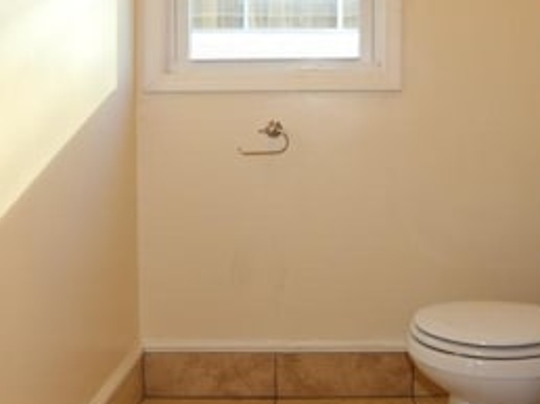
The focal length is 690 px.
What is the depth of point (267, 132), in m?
2.45
